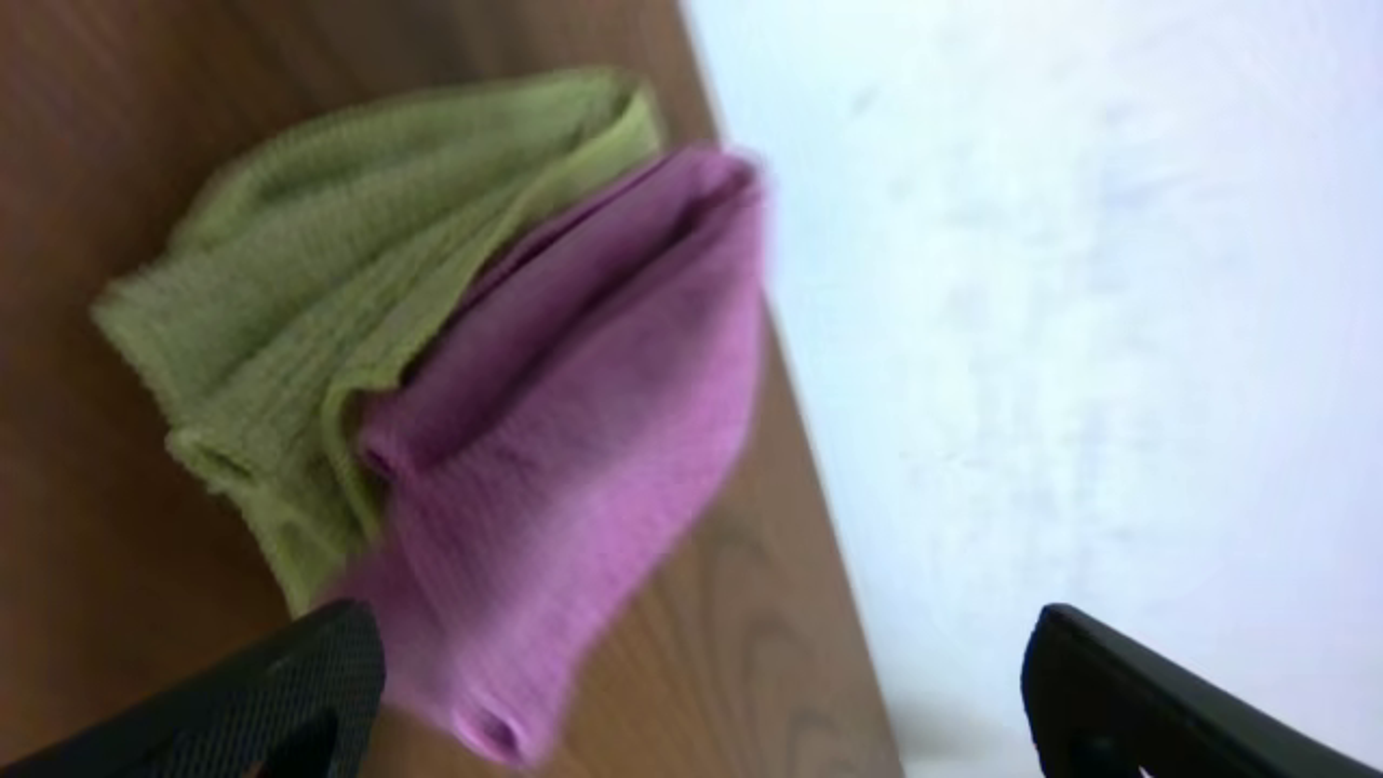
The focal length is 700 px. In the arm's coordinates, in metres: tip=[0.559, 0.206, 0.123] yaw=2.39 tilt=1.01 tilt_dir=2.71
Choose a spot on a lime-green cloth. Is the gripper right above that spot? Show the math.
Lime-green cloth: at (333, 240)
Where the gripper would land: (280, 487)
Offset right in the picture ~ 0.023 m
Offset up in the picture ~ 0.054 m
Picture right, in the arm's axes = (cos(yaw), sin(yaw)) = (cos(2.39), sin(2.39)) = (-0.731, 0.683)
Picture up, in the arm's axes = (-sin(yaw), cos(yaw)) = (-0.683, -0.731)
Move = offset right * picture right + offset up * picture up = 0.023 * (-0.731, 0.683) + 0.054 * (-0.683, -0.731) = (-0.054, -0.024) m
Goal = tip + move = (0.559, 0.206) + (-0.054, -0.024) = (0.505, 0.182) m
Length of the move = sqrt((-0.054)**2 + (-0.024)**2) = 0.059 m
Lined up (within 0.02 m)? 0.059 >= 0.02, so no
